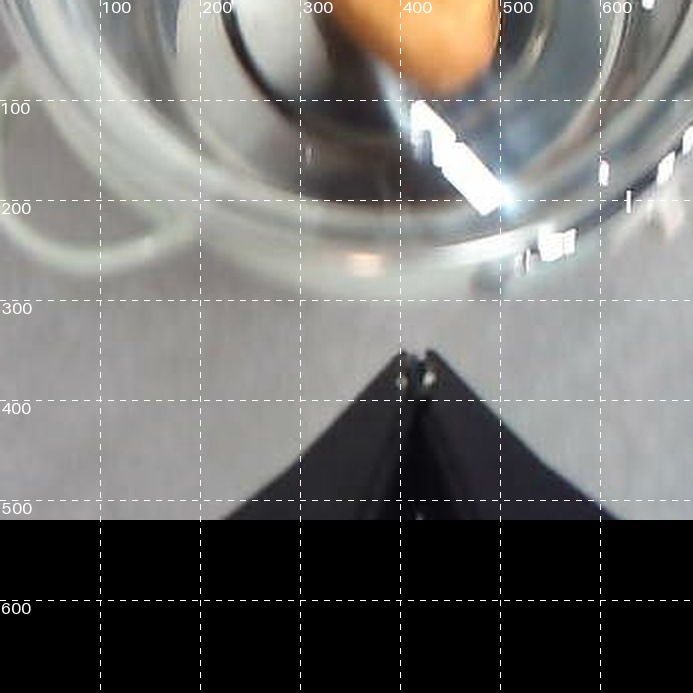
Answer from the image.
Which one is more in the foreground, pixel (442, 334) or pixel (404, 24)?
pixel (404, 24)
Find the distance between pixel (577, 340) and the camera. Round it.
about 40 centimetres
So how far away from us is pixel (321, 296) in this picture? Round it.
about 41 centimetres
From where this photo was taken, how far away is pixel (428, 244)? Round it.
about 27 centimetres
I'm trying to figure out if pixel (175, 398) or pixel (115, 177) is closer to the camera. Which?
pixel (115, 177)
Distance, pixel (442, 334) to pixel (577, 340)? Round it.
about 6 centimetres
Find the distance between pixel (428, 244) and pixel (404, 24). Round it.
about 9 centimetres
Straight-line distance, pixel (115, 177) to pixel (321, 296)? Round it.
about 14 centimetres
